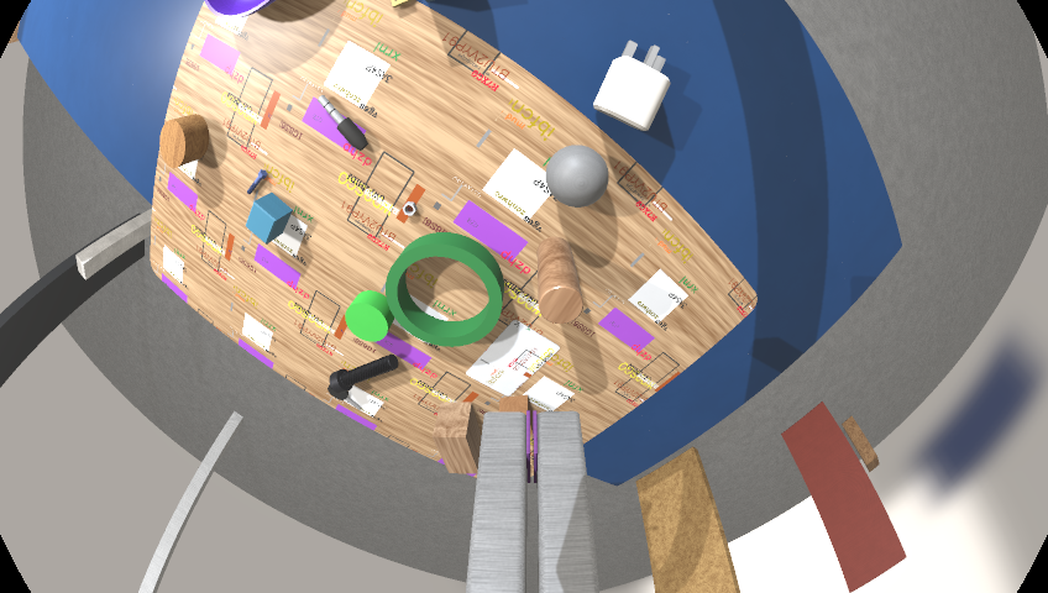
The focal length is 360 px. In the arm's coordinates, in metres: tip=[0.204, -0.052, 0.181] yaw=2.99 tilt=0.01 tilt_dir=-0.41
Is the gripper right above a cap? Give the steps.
Cap: pixel (370, 316)
Spot straight below the gripper: (532, 225)
Gap right in the image ≈ -0.142 m
Gap up in the image ≈ -0.071 m
Image right, in the arm's axes = (cos(yaw), sin(yaw)) = (cos(2.99), sin(2.99)) = (-0.989, 0.151)
Image up, in the arm's axes = (-sin(yaw), cos(yaw)) = (-0.151, -0.989)
Move = gap right · image right + gap up · image up = -0.142 · (-0.989, 0.151) + (-0.071) · (-0.151, -0.989) = (0.151, 0.049) m
Target = tip + move = (0.204, -0.052) + (0.151, 0.049) = (0.355, -0.003) m
Distance to move = √(0.151² + 0.049²) = 0.159 m
Lined up (within 0.02 m)? 0.159 ≥ 0.02, so no
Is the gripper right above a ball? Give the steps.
Ball: pixel (577, 176)
Spot straight below the gripper: (532, 225)
Gap right in the image ≈ 0.028 m
Gap up in the image ≈ 0.048 m
Image right, in the arm's axes = (cos(yaw), sin(yaw)) = (cos(2.99), sin(2.99)) = (-0.989, 0.151)
Image up, in the arm's axes = (-sin(yaw), cos(yaw)) = (-0.151, -0.989)
Move = gap right · image right + gap up · image up = 0.028 · (-0.989, 0.151) + 0.048 · (-0.151, -0.989) = (-0.035, -0.043) m
Target = tip + move = (0.204, -0.052) + (-0.035, -0.043) = (0.169, -0.095) m
Distance to move = √((-0.035)² + (-0.043)²) = 0.055 m
Lined up (within 0.02 m)? 0.055 ≥ 0.02, so no
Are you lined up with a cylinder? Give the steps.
Cylinder: pixel (557, 282)
Spot straight below the gripper: (532, 225)
Gap right in the image ≈ 0.016 m
Gap up in the image ≈ -0.009 m
Image right, in the arm's axes = (cos(yaw), sin(yaw)) = (cos(2.99), sin(2.99)) = (-0.989, 0.151)
Image up, in the arm's axes = (-sin(yaw), cos(yaw)) = (-0.151, -0.989)
Move = gap right · image right + gap up · image up = 0.016 · (-0.989, 0.151) + (-0.009) · (-0.151, -0.989) = (-0.014, 0.011) m
Target = tip + move = (0.204, -0.052) + (-0.014, 0.011) = (0.190, -0.041) m
Distance to move = √((-0.014)² + 0.011²) = 0.018 m
Lined up (within 0.02 m)? 0.018 < 0.02, so yes
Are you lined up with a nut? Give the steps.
Nut: pixel (409, 213)
Spot straight below the gripper: (532, 225)
Gap right in the image ≈ -0.095 m
Gap up in the image ≈ 0.015 m
Image right, in the arm's axes = (cos(yaw), sin(yaw)) = (cos(2.99), sin(2.99)) = (-0.989, 0.151)
Image up, in the arm's axes = (-sin(yaw), cos(yaw)) = (-0.151, -0.989)
Move = gap right · image right + gap up · image up = -0.095 · (-0.989, 0.151) + 0.015 · (-0.151, -0.989) = (0.092, -0.029) m
Target = tip + move = (0.204, -0.052) + (0.092, -0.029) = (0.296, -0.081) m
Distance to move = √(0.092² + (-0.029)²) = 0.096 m
Lined up (within 0.02 m)? 0.096 ≥ 0.02, so no
